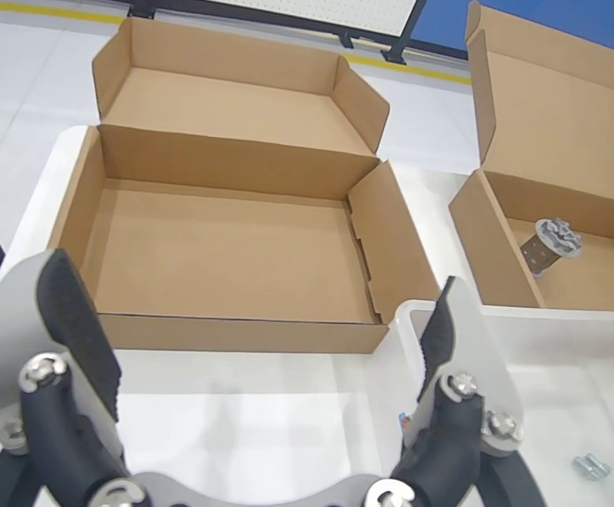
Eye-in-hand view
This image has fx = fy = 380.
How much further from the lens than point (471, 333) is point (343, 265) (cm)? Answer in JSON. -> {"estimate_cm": 33.1}
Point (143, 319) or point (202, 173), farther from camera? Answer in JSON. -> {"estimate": "point (202, 173)"}
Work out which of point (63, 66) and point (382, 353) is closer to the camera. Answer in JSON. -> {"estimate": "point (382, 353)"}
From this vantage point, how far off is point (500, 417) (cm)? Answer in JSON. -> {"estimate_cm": 8.7}
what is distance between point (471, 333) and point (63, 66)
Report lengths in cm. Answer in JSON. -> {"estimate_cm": 189.7}
